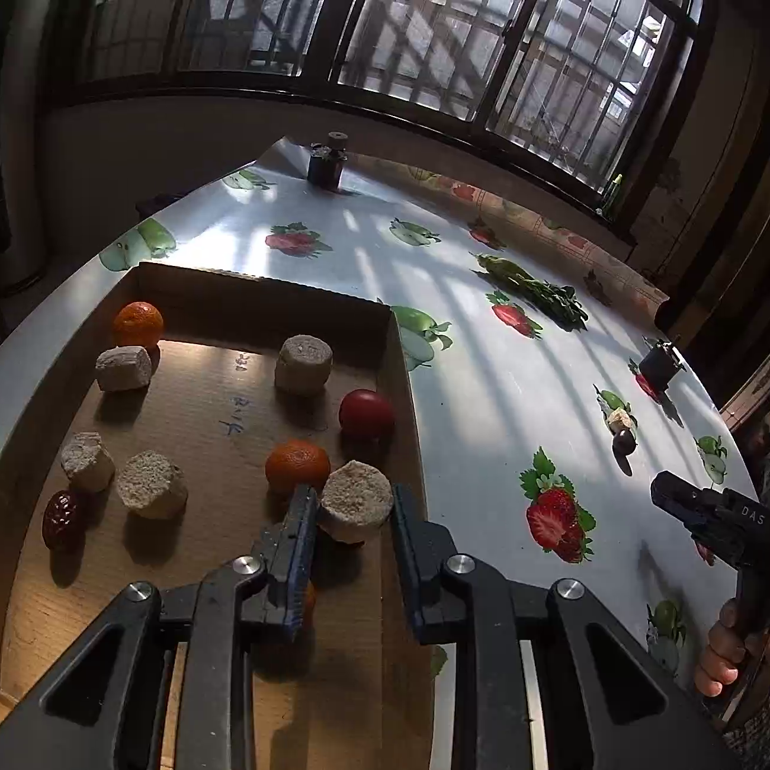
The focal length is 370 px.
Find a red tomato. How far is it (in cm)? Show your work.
Position in the image: (366, 415)
Endpoints: (339, 414), (394, 414)
Apparent size = 394 − 339 = 55 px
Physical size ≈ 3.1 cm
Distance = focal length × physical size / apparent size = 370 × 3.1 / 55 = 20.9 cm
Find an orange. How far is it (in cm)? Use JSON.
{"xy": [139, 321], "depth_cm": 19.6}
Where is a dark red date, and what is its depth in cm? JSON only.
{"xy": [63, 519], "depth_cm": 12.0}
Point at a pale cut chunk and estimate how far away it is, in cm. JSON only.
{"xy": [152, 490], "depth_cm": 14.0}
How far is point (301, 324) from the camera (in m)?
0.26
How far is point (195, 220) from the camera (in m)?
0.34
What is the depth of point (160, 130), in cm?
94.0
